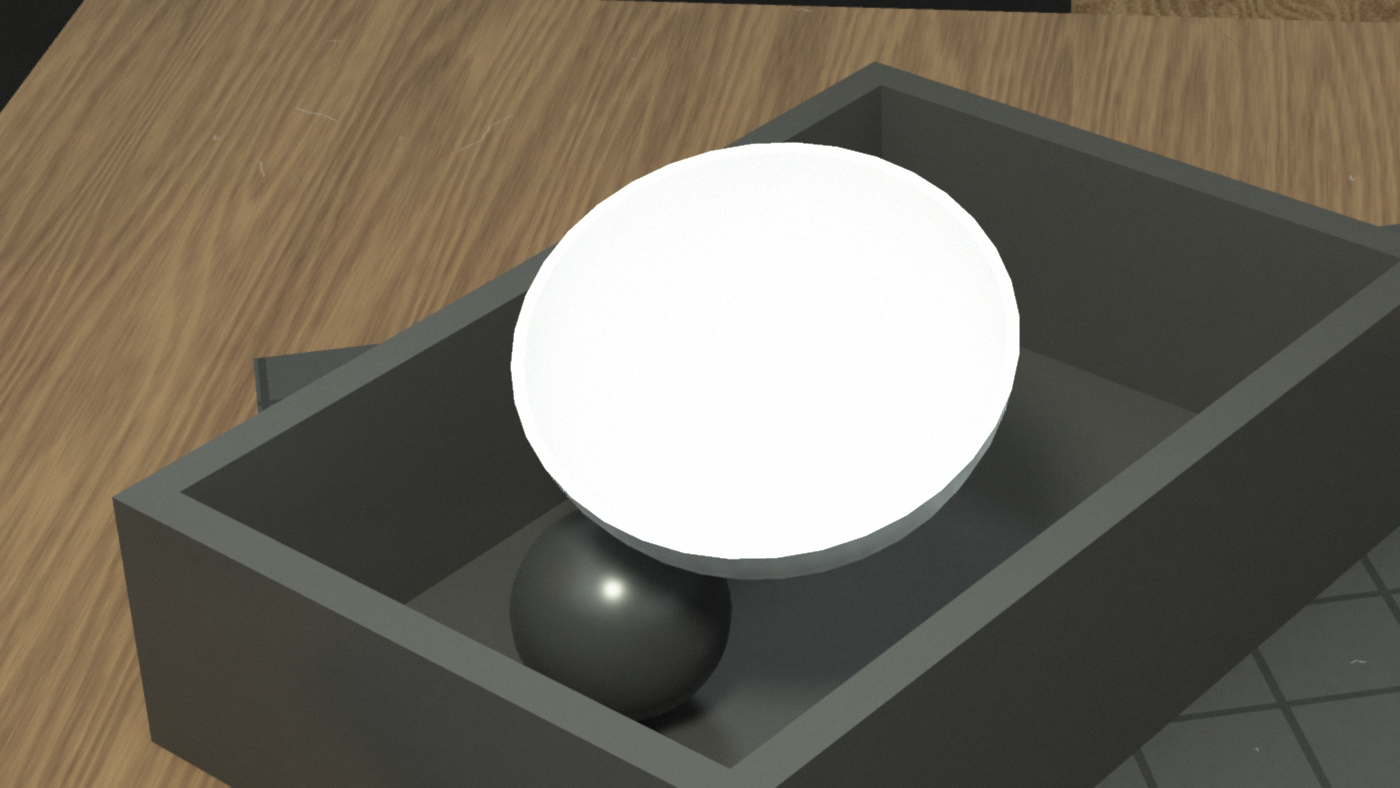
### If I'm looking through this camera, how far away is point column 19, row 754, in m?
Around 0.831 m.

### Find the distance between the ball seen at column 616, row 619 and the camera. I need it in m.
It's 0.792 m away.

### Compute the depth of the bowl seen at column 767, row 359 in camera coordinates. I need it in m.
Looks like 0.836 m.

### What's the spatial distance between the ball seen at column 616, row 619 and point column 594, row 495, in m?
The distance is about 0.031 m.

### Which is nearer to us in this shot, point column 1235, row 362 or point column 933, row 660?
Closer: point column 933, row 660

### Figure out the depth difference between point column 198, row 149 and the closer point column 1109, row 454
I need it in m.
Around 0.194 m, I think.

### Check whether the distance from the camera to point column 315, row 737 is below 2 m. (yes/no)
Yes

